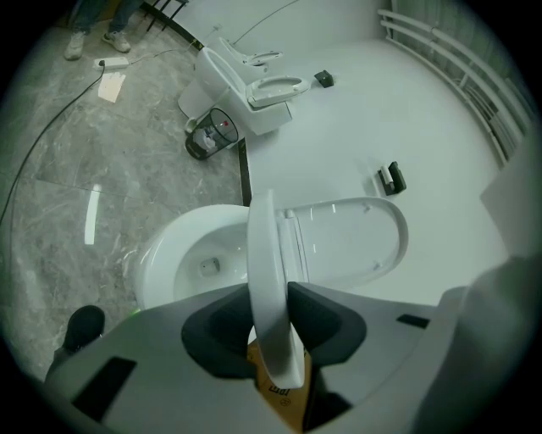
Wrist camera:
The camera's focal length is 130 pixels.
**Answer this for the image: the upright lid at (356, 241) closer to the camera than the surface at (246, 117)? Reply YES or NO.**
YES

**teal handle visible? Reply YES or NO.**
NO

